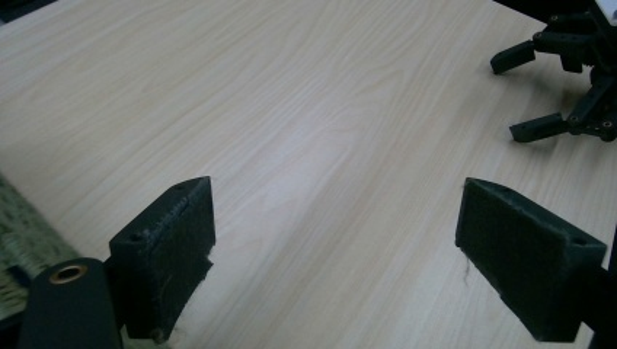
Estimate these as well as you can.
Could you estimate how far the spot at pixel <74, 215> is from the camera?
237 millimetres
Say which is nearer to the lens: the spot at pixel <19, 95> or the spot at pixel <125, 284>.
the spot at pixel <125, 284>
What's the depth to the spot at pixel <451, 327>?
221 millimetres
Estimate, in the real 3D scene, the distance from the spot at pixel <89, 121> to the spot at pixel <435, 119>.
328 millimetres
